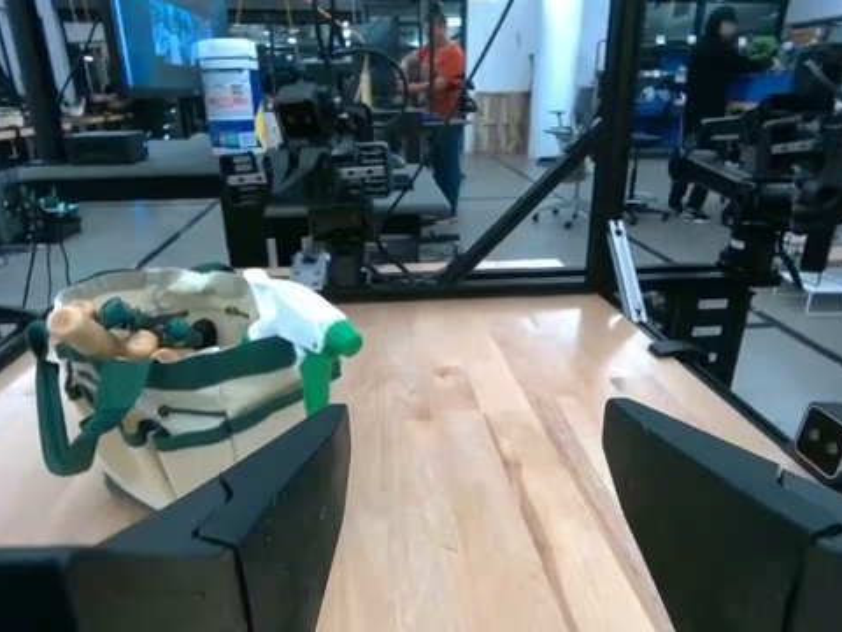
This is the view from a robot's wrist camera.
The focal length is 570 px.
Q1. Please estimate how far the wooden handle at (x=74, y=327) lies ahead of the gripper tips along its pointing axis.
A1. 17.1 cm forward.

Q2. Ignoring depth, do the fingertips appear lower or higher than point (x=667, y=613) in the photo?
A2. Higher.

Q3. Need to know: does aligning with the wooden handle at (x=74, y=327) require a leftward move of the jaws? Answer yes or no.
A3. yes

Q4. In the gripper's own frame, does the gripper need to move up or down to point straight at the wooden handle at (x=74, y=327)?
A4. Down.

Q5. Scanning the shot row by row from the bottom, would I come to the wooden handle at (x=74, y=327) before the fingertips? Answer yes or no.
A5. No.

